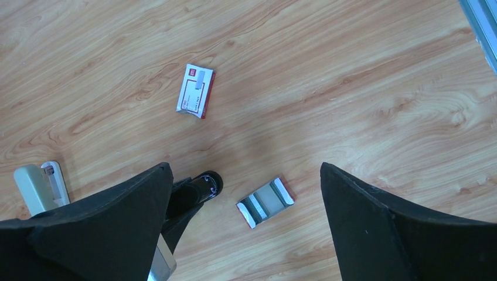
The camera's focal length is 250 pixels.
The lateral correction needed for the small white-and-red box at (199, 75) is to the left.
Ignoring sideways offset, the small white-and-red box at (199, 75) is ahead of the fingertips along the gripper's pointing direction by 20.0 centimeters.
